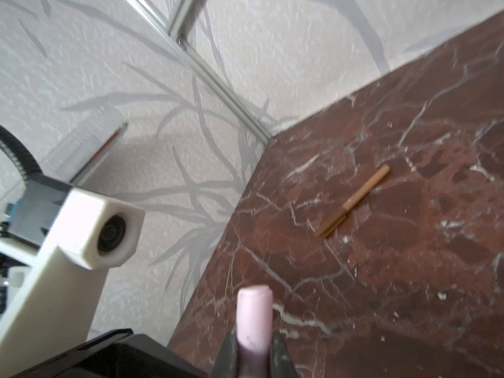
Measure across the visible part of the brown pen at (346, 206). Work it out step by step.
True size ≈ 13.8 cm
Edges: (316, 237), (388, 166)
Size in the image = √((388 − 316)² + (237 − 166)²) = 101 px
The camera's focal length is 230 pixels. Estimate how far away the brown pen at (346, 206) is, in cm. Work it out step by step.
Distance = focal length × true size ÷ size in the image = 230 × 13.8 ÷ 101 = 31.4 cm
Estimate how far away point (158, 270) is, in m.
0.594
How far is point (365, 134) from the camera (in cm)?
41.8
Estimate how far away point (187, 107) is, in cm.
67.7
